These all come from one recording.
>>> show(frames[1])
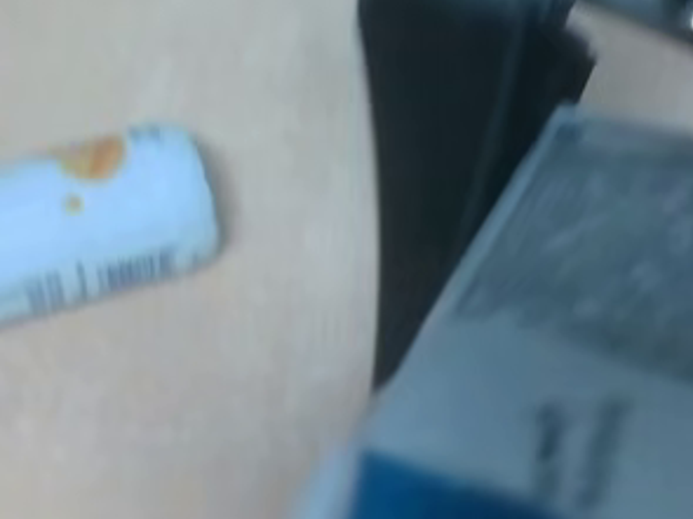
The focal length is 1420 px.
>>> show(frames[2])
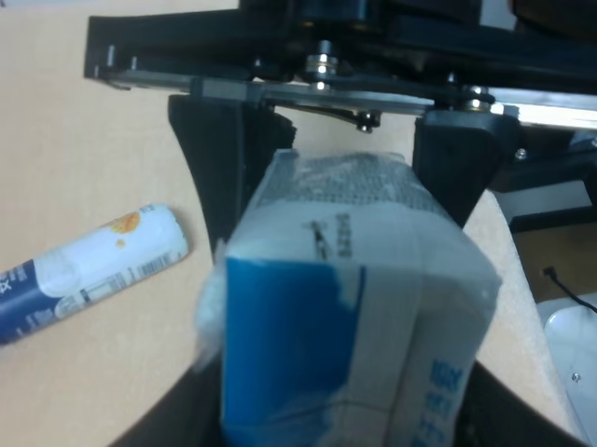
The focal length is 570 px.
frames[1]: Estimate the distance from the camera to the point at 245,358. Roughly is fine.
46 cm.
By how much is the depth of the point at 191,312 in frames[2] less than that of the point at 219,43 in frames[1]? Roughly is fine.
10 cm.
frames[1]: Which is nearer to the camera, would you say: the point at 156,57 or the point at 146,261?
The point at 146,261.
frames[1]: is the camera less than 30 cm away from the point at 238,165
No.
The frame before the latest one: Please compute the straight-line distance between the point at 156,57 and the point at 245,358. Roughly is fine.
13 cm.
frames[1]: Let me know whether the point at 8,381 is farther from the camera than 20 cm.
Yes.
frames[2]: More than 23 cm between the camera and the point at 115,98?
Yes.
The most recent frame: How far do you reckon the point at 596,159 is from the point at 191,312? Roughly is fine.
34 cm.
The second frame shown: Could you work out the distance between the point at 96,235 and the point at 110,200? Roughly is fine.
9 cm.
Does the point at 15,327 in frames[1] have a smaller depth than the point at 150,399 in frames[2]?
No.
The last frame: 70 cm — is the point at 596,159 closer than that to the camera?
Yes.
